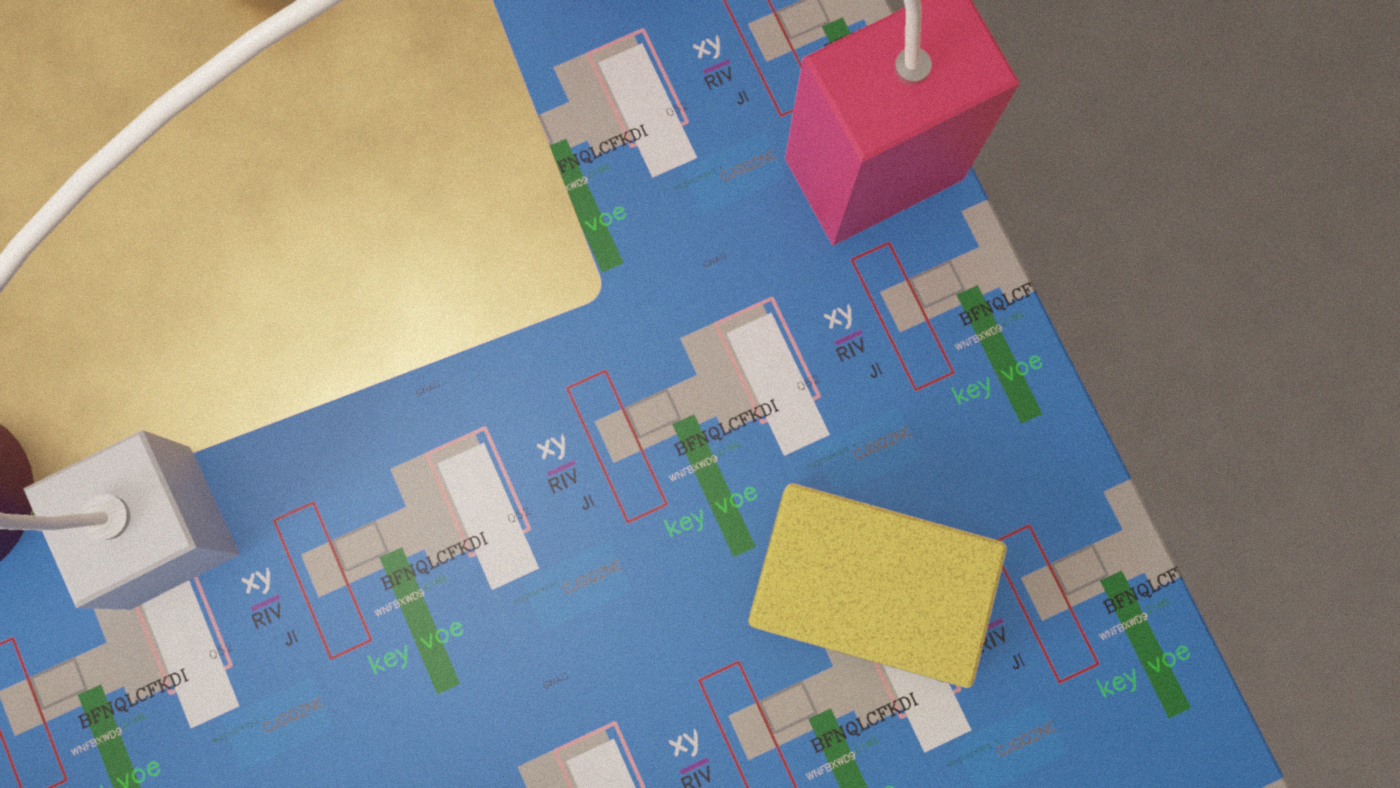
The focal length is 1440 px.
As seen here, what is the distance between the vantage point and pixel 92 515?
0.650m

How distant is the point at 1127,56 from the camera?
1.721 metres

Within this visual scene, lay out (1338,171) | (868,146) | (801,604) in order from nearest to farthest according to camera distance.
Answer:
(868,146) → (801,604) → (1338,171)

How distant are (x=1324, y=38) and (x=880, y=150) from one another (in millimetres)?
1332

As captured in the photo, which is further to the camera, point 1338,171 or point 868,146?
point 1338,171

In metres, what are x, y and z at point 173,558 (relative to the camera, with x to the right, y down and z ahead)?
(-0.243, 0.076, 0.665)

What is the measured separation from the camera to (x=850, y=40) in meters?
0.627

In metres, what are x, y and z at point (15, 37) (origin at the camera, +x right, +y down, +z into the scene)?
(-0.369, -0.192, 0.776)

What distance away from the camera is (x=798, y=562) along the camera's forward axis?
69.7 cm

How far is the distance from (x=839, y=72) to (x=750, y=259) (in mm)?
152

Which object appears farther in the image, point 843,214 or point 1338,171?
point 1338,171

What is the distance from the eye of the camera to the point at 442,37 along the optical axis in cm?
77.6

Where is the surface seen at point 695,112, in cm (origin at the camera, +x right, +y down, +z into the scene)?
(-0.2, -15.1, 76.9)

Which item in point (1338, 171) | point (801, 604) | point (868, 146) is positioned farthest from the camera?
point (1338, 171)

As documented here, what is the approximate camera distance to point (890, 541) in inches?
27.52

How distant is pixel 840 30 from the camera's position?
77.6cm

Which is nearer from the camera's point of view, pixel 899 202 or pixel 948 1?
pixel 948 1

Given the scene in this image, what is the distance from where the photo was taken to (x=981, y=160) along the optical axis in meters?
1.700

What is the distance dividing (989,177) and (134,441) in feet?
4.011

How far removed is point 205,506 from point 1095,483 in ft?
1.470

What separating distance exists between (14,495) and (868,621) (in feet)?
1.400

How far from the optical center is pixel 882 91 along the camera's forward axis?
0.623m

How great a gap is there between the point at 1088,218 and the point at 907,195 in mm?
1028
